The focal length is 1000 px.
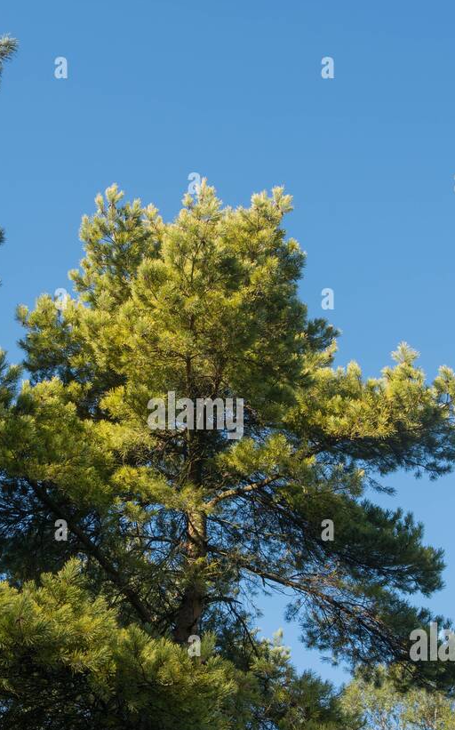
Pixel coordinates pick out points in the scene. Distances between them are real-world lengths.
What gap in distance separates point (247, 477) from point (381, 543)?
2.39 meters

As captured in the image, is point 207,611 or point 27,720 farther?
point 207,611

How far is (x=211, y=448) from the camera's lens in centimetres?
1705

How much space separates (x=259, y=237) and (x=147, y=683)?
329 inches

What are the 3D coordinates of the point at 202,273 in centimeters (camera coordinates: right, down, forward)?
(-38, -134, 1498)

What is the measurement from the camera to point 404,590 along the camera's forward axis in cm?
1635

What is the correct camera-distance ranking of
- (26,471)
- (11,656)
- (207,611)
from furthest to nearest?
(207,611), (26,471), (11,656)

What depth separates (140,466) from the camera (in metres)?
16.2

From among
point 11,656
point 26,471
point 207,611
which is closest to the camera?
point 11,656

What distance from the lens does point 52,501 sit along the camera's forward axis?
49.0ft

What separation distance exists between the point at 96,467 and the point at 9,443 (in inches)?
67.7

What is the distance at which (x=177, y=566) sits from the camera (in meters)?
15.9

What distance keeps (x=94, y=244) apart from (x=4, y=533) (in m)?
6.07

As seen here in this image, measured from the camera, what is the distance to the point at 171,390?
52.1 feet

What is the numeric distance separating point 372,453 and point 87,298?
244 inches

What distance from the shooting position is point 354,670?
16.4 metres

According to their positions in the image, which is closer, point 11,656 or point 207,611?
point 11,656

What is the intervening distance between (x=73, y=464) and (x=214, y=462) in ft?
8.98

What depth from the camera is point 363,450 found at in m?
17.0

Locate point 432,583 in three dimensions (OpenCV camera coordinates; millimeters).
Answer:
(3356, 3576, 16248)

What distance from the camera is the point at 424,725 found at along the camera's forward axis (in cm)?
2998

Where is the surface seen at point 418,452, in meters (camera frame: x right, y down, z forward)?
(3.26, 1.50, 17.19)
